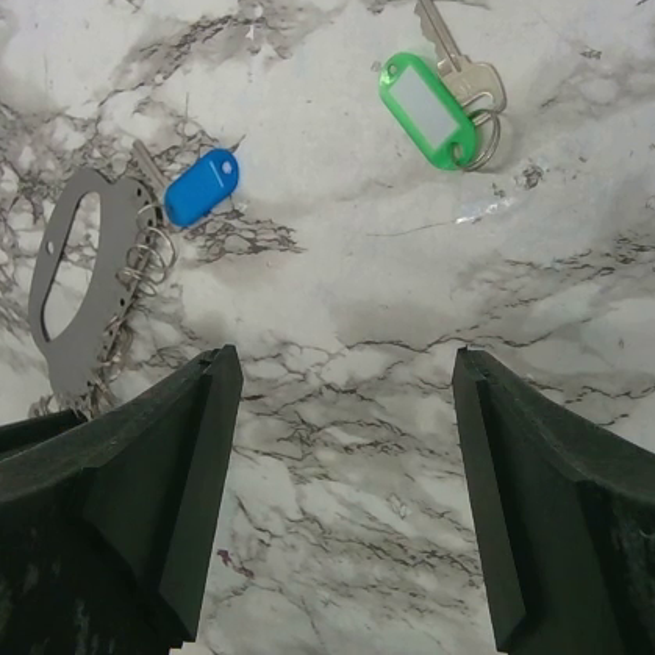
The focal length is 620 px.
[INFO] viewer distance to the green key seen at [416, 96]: 22.4 cm
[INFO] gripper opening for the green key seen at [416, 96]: 2.1 cm
